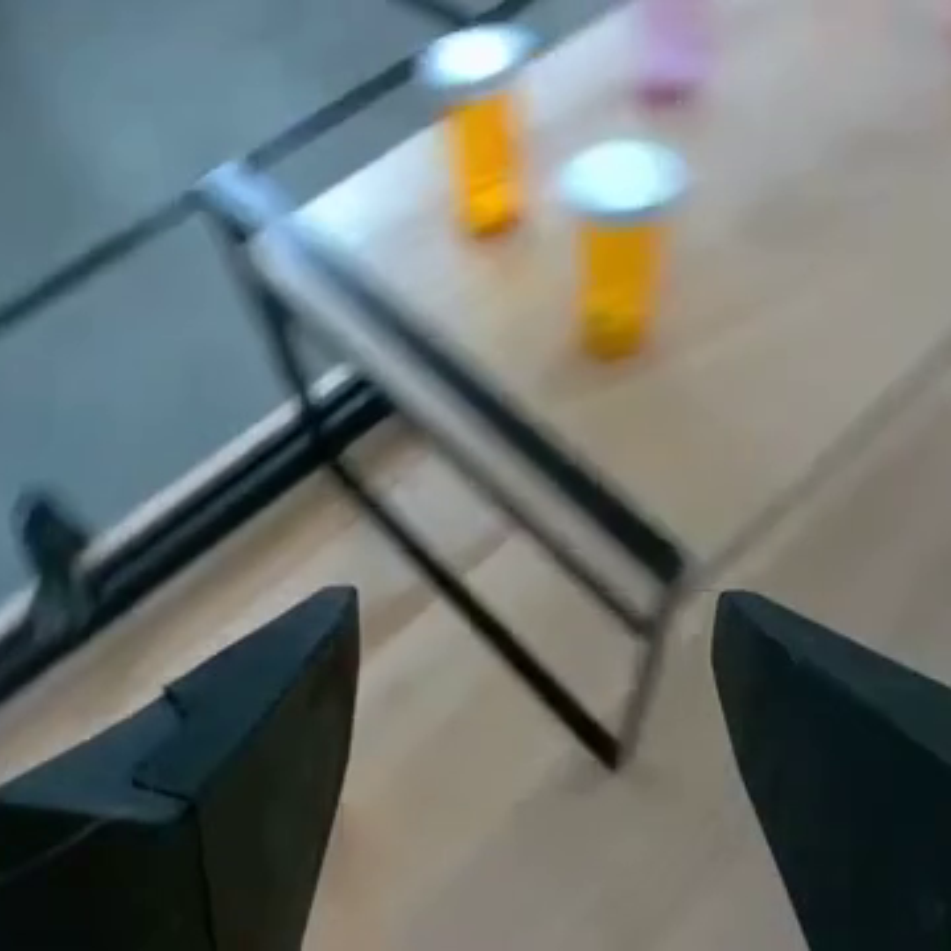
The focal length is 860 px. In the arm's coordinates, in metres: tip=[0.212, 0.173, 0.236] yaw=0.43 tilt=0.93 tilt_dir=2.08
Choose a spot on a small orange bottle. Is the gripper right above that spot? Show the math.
Small orange bottle: at (624, 175)
Spot straight below the gripper: (577, 895)
Error right in the image ≈ 0.022 m
Error up in the image ≈ 0.135 m
Image right, in the arm's axes = (cos(yaw), sin(yaw)) = (cos(0.43), sin(0.43)) = (0.909, 0.417)
Image up, in the arm's axes = (-sin(yaw), cos(yaw)) = (-0.417, 0.909)
Move = error right × image right + error up × image up = 0.022 × (0.909, 0.417) + 0.135 × (-0.417, 0.909) = (-0.036, 0.132) m
New position = tip + move = (0.212, 0.173) + (-0.036, 0.132) = (0.176, 0.305) m
Length of the move = √((-0.036)² + 0.132²) = 0.137 m
Lined up (within 0.02 m)? 0.137 ≥ 0.02, so no
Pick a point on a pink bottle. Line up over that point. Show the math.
Pink bottle: at (667, 43)
Spot straight below the gripper: (577, 895)
Error right in the image ≈ 0.050 m
Error up in the image ≈ 0.254 m
Image right, in the arm's axes = (cos(yaw), sin(yaw)) = (cos(0.43), sin(0.43)) = (0.909, 0.417)
Image up, in the arm's axes = (-sin(yaw), cos(yaw)) = (-0.417, 0.909)
Move = error right × image right + error up × image up = 0.050 × (0.909, 0.417) + 0.254 × (-0.417, 0.909) = (-0.060, 0.252) m
New position = tip + move = (0.212, 0.173) + (-0.060, 0.252) = (0.152, 0.425) m
Length of the move = √((-0.060)² + 0.252²) = 0.259 m
Lined up before moving (within 0.02 m)? 0.259 ≥ 0.02, so no
